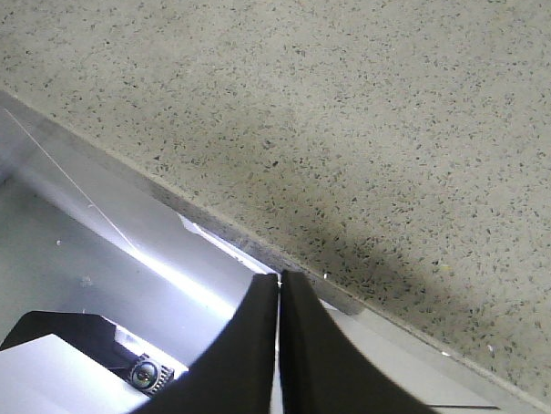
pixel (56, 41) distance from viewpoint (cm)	28.3
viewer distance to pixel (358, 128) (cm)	25.8
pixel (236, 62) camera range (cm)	27.8
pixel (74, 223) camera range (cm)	108.2
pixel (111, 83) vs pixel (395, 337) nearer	pixel (395, 337)
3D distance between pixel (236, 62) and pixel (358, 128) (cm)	8.7
